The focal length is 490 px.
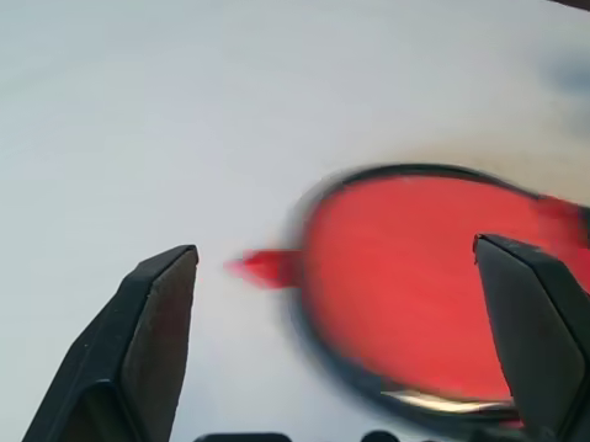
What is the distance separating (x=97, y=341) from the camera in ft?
0.268

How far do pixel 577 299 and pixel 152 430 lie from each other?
79 mm

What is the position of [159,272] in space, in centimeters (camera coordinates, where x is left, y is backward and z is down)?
(2.8, -10.2, 1.1)

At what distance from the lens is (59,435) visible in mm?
66

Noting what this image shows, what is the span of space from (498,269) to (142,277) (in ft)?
0.250

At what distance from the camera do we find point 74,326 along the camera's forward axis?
23.2 cm

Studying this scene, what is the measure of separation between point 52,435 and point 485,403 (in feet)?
0.641

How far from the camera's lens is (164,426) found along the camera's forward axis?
0.301 feet

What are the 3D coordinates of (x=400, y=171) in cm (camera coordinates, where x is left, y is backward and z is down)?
(-7.2, -33.1, -3.3)

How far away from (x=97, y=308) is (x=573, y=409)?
0.719 feet

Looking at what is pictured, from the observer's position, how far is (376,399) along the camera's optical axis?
0.212m

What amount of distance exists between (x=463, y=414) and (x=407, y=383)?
1.07 inches

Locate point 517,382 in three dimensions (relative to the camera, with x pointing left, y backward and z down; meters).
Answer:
(-0.044, -0.094, 0.032)

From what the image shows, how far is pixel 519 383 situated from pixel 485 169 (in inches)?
11.62

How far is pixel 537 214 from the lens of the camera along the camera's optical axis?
305 mm

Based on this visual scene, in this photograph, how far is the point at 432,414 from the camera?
209mm

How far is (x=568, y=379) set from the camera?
0.076 metres

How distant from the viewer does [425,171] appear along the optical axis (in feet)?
1.091
